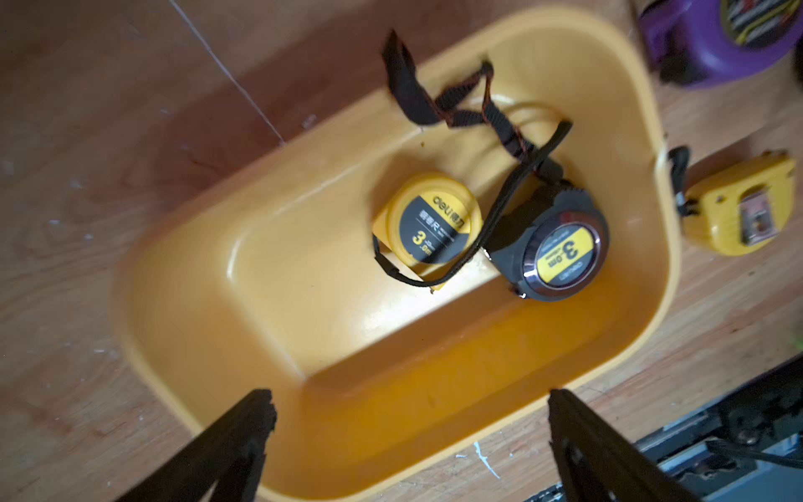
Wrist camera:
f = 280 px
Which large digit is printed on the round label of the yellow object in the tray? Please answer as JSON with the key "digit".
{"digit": 3}
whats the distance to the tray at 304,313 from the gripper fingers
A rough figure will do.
About 0.12 meters.
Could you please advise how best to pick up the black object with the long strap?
Grip its body, not the strap
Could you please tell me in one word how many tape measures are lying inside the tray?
Two
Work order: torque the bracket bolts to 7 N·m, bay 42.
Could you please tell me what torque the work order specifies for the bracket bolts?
7 N·m
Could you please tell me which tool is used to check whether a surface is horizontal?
A spirit level
